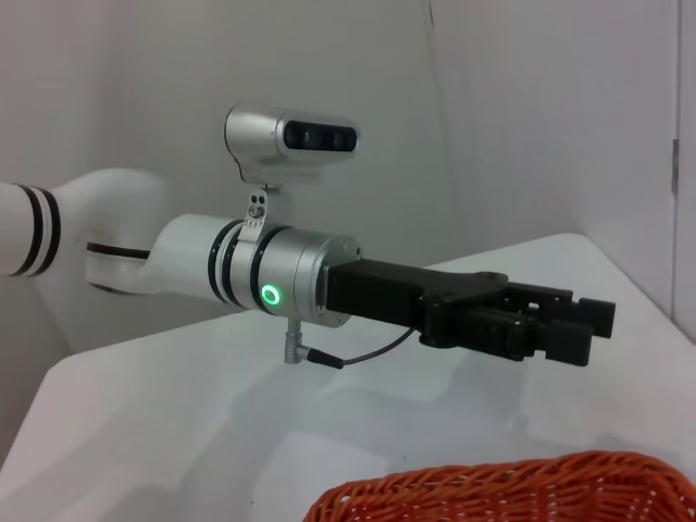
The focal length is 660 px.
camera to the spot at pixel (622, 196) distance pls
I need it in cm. 59.2 cm
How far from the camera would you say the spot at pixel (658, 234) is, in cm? 55.5 cm
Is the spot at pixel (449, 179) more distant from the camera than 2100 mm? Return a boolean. False
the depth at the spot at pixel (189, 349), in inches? 26.8 in
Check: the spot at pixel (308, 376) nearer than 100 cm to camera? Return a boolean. True
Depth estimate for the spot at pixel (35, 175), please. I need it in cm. 87.9 cm
